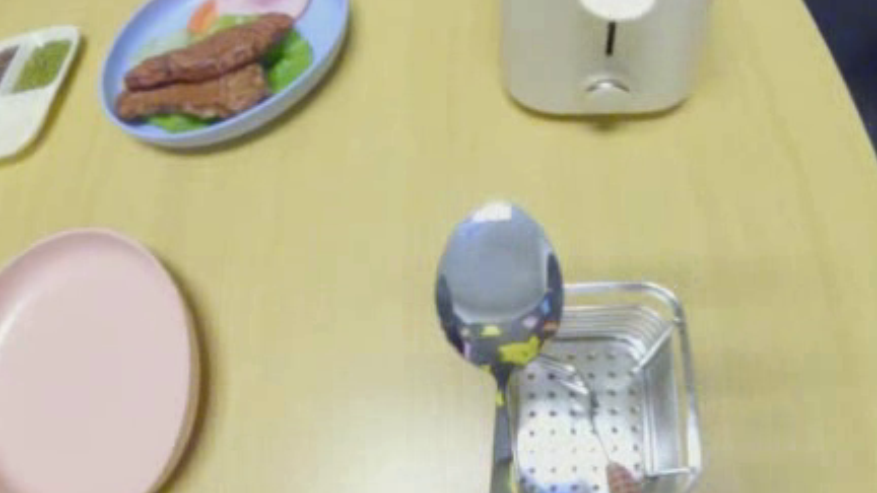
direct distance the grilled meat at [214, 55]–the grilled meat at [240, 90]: 4.7 cm
